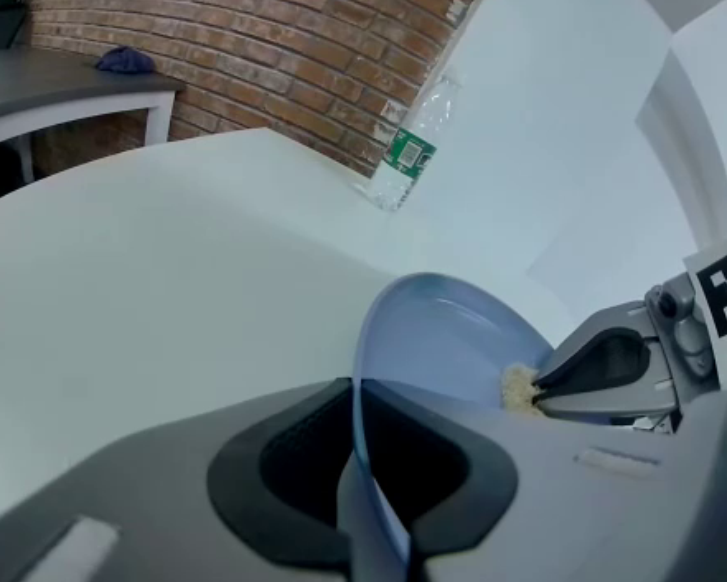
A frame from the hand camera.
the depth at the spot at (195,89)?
48.5 centimeters
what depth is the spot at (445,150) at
41.1 centimeters
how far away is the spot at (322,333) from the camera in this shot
15.6 centimeters
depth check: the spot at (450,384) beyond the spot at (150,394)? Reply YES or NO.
YES
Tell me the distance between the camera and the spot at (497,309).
21.9 centimeters
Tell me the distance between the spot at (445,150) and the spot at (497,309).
33.9 centimeters
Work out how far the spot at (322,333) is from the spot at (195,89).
81.8 centimeters
